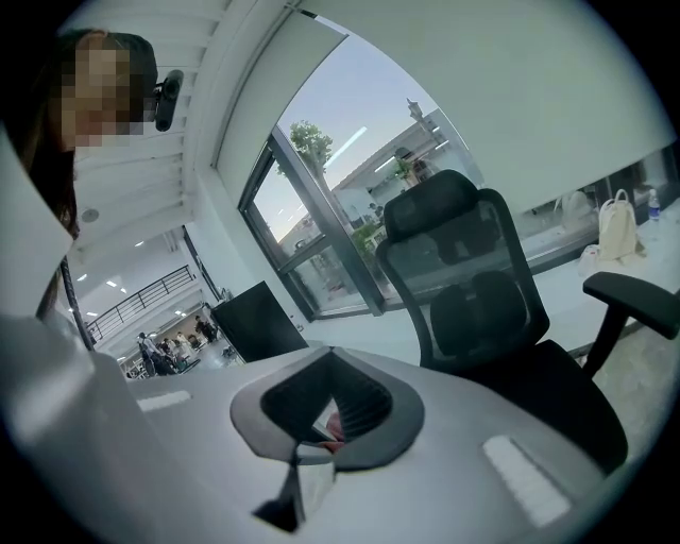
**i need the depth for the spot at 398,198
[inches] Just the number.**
22.5

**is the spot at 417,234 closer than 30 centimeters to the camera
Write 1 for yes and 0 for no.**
0

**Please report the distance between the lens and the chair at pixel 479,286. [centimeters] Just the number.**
41.9

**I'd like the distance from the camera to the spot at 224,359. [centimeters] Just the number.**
252.9

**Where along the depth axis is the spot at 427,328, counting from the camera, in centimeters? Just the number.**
49.7

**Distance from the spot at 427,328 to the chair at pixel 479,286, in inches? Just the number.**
8.9

